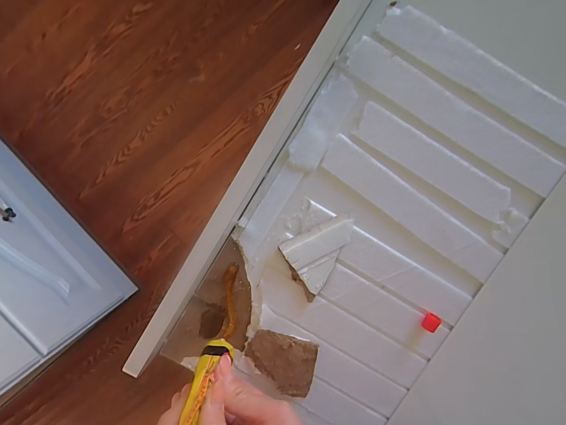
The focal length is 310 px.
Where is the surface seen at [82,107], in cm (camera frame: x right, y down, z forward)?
(-63.0, -33.1, 96.1)

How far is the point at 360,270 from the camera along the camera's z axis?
0.252 metres

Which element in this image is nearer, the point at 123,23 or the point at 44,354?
the point at 44,354

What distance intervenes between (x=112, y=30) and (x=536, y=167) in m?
1.123

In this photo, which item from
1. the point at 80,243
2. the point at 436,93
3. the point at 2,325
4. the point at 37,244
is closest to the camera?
the point at 436,93

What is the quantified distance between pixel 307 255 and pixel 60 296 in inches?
30.61

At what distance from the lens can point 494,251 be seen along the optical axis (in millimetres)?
250

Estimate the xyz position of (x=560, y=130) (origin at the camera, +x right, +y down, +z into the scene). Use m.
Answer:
(0.220, -0.065, 0.242)

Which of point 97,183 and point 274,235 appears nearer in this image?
point 274,235

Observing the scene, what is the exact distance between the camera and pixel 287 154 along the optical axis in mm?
241

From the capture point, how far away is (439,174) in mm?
244

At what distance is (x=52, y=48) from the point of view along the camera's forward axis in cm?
94.1

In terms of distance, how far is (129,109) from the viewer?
95.8 centimetres

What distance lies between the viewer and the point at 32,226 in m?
0.804

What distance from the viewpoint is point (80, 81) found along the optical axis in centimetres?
95.1

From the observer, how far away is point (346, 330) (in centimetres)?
25.9

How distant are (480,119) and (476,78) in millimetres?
31

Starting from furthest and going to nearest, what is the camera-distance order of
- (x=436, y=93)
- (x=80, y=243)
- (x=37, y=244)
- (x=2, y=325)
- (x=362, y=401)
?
(x=80, y=243)
(x=37, y=244)
(x=2, y=325)
(x=362, y=401)
(x=436, y=93)

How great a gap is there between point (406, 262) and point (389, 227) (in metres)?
0.032

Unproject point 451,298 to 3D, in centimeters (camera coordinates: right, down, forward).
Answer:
(14.1, 7.2, 25.6)

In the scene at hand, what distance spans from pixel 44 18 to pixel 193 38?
461mm

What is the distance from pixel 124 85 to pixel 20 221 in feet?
1.581
